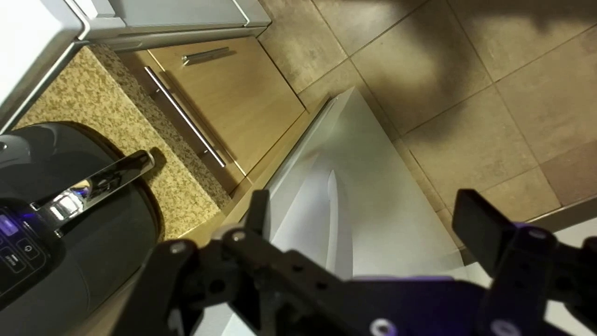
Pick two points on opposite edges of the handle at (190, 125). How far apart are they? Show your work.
Real size ≈ 21.7 cm
Endpoints: (144, 67), (223, 167)
Apparent size = √((223 − 144)² + (167 − 67)²) = 127 px
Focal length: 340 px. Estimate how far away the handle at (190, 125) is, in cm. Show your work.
Depth = focal length × real size / apparent size = 340 × 21.7 / 127 = 58.1 cm
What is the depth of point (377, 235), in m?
0.610
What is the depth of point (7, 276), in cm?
33.7
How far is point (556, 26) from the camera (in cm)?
103.6
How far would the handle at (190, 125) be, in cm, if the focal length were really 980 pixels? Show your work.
Depth = focal length × real size / apparent size = 980 × 21.7 / 127 = 167.4 cm
